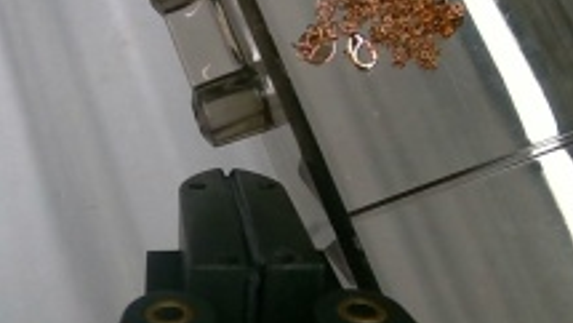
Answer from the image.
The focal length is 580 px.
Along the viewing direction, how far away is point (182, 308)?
It's 2.7 inches away.
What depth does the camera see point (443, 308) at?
About 6.8 inches.
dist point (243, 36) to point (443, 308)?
Roughly 4.6 inches.
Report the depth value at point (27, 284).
It's roughly 5.9 inches from the lens.
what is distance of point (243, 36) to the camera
That's 3.4 inches.
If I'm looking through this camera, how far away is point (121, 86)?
Maybe 6.7 inches.
